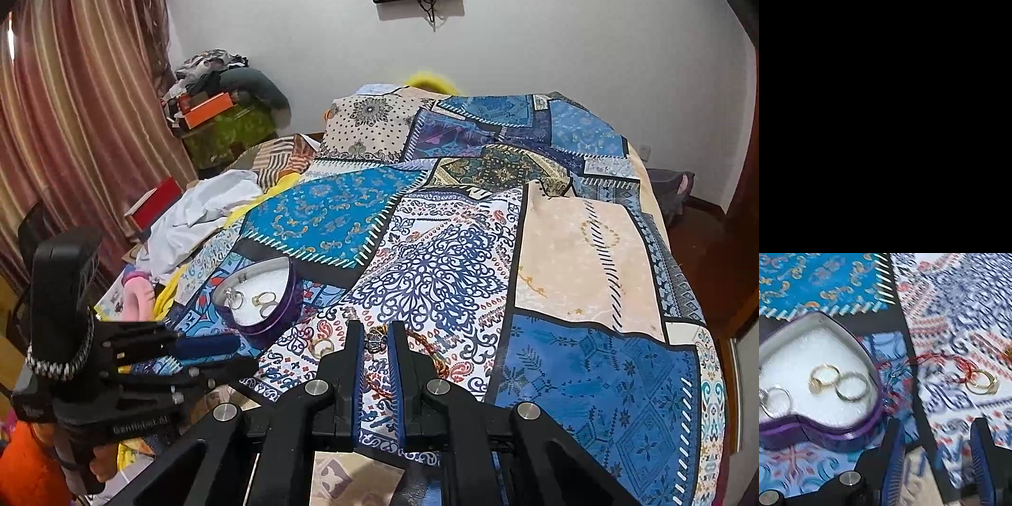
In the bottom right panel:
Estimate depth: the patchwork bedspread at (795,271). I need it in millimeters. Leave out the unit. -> 266
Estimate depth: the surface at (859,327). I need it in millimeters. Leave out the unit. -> 238
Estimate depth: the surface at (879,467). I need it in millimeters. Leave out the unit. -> 90
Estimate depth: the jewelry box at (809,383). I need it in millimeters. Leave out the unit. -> 175
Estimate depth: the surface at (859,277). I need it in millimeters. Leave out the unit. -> 265
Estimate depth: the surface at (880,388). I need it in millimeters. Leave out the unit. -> 167
